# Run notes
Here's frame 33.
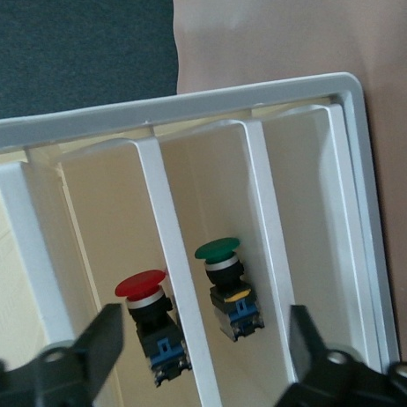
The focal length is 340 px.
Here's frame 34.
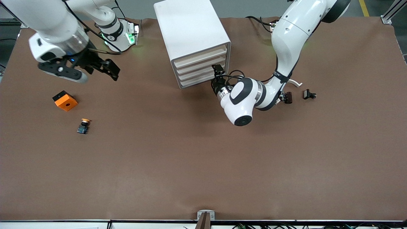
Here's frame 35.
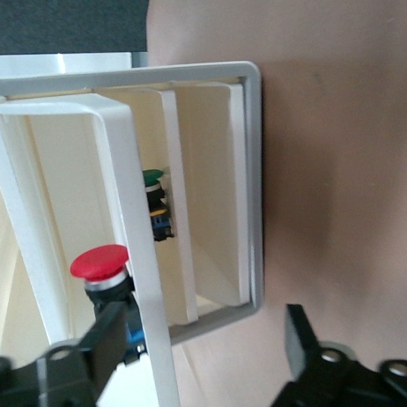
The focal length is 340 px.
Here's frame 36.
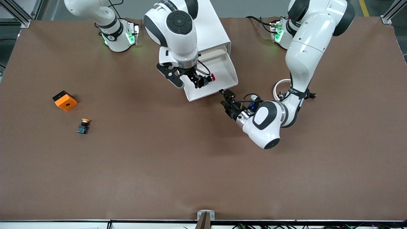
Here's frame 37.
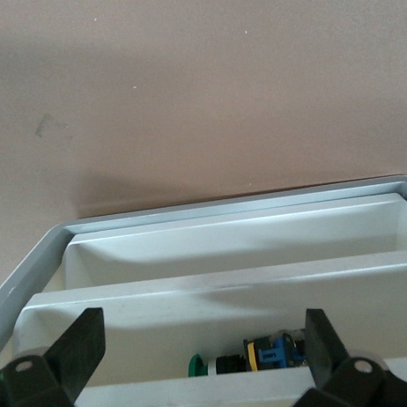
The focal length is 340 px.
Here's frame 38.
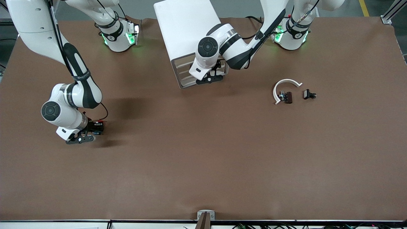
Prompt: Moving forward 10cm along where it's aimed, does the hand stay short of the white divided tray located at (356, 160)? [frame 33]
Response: No

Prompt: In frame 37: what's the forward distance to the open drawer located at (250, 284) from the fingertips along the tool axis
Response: For the fingertips to be even with the open drawer located at (250, 284), the arm must advance 2.8cm.

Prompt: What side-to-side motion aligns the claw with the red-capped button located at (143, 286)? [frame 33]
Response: The lateral move that lines the hand up with the red-capped button located at (143, 286) is 5.3cm left.

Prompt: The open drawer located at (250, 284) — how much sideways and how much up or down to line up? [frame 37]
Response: In the plane perpendicular to the gripper's axis, the tool must move to align with the open drawer located at (250, 284) by 2.4cm right and 1.2cm up.

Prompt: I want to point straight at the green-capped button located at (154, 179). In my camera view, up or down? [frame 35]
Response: In the camera picture, the vertical way to aim at the green-capped button located at (154, 179) is up.

